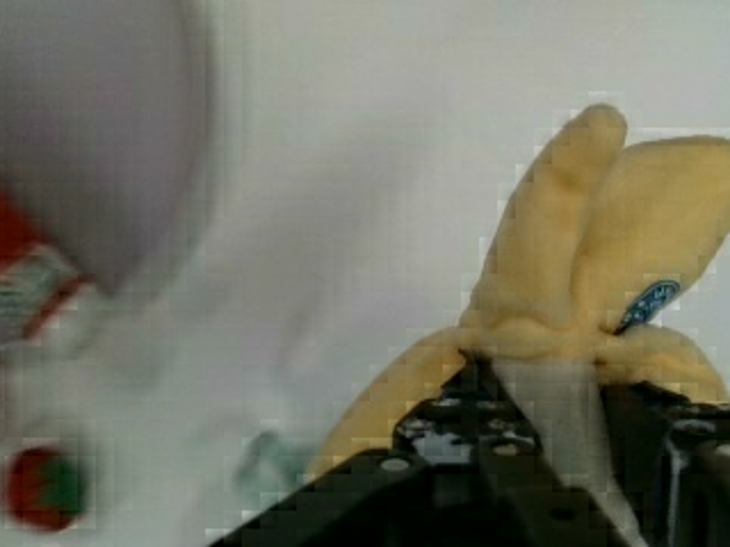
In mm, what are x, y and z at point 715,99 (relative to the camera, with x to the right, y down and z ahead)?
(164, -82, 322)

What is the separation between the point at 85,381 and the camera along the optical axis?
0.357 metres

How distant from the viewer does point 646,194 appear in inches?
6.70

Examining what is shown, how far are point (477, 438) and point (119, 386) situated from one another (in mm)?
274

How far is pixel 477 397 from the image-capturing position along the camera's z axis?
140mm

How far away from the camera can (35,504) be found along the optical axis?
34.0 centimetres

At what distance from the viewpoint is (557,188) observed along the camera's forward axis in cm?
16.5

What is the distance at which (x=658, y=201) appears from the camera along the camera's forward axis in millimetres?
170

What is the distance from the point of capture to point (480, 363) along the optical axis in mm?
164

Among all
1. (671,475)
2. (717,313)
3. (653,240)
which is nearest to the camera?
(671,475)

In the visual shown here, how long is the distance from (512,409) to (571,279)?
1.83 inches

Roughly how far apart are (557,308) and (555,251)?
0.044 ft

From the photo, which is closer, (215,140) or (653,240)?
(653,240)

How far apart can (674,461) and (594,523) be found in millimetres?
45

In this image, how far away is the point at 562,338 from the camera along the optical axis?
0.535ft

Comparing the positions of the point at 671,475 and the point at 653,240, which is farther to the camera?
the point at 653,240

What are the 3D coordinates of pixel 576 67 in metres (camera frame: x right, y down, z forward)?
(0.100, -0.098, 0.330)

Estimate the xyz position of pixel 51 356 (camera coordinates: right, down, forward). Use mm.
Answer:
(-154, 41, 359)

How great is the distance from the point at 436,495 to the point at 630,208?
0.317ft

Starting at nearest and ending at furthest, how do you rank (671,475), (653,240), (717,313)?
(671,475) < (653,240) < (717,313)

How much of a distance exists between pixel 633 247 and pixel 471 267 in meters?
0.166

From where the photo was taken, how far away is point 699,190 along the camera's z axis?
17.0cm
